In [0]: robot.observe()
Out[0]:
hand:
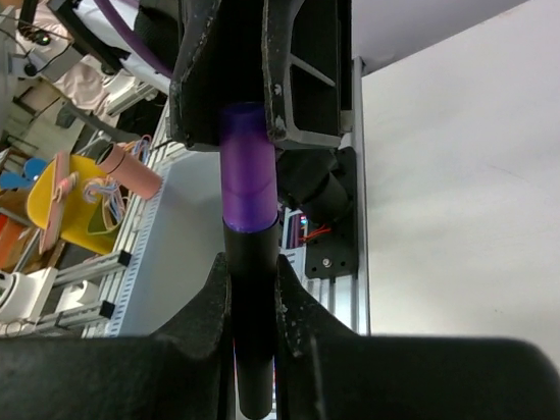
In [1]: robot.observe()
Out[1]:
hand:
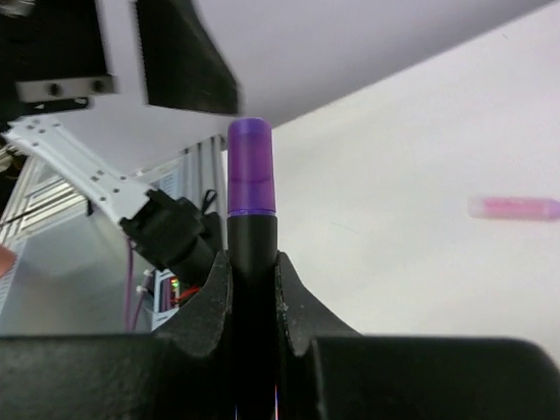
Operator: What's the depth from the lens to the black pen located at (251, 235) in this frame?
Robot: Roughly 125mm from the viewpoint.
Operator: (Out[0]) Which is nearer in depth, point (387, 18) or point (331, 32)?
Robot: Point (331, 32) is closer to the camera.
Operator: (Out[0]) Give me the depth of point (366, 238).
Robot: Roughly 500mm.
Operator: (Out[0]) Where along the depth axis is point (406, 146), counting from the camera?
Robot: Approximately 537mm.
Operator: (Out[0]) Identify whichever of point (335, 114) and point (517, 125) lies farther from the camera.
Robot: My answer is point (517, 125).
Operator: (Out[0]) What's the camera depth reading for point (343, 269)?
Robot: That's 479mm.
